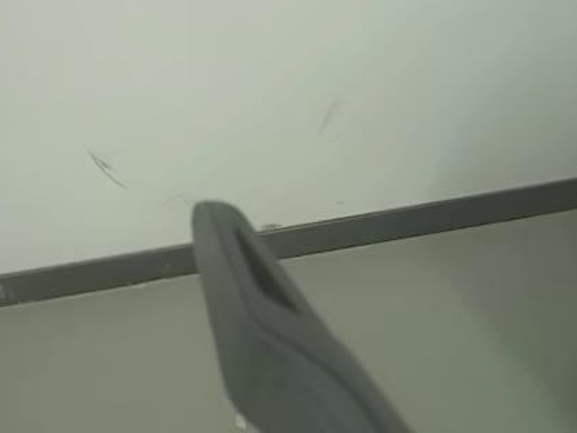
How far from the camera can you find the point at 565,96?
0.899 meters

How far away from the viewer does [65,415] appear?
2.278ft

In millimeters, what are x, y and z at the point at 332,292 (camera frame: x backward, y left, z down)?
(-853, -44, 87)

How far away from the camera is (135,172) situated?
30.68 inches

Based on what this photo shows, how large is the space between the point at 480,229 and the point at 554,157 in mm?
121

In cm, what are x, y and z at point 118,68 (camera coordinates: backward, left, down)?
(-70.2, 17.5, -15.4)

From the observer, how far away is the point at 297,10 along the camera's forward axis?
73.0 cm

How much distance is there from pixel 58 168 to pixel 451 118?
45.7 centimetres

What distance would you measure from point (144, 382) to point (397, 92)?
42.5 centimetres

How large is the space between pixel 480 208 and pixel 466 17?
261mm

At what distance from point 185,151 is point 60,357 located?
0.273m

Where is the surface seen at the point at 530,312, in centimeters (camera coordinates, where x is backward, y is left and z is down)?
(-84.2, -24.4, 9.9)

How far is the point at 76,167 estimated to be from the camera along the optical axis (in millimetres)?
751

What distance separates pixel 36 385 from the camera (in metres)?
0.721

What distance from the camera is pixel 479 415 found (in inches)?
28.59

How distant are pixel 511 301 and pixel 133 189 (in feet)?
1.400

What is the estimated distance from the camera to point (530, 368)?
30.57 inches

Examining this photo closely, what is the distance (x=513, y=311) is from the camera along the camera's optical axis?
84.4 cm
